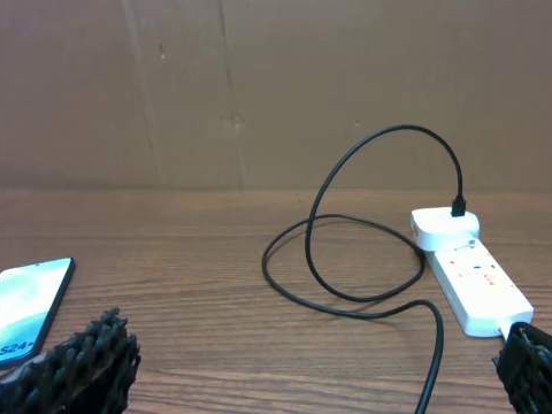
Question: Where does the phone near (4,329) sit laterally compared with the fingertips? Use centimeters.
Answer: Left: 29.8 cm.

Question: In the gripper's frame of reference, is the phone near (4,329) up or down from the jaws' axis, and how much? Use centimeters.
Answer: Down: 17.5 cm.

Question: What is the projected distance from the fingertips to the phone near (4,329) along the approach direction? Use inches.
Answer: Roughly 7.5 in.

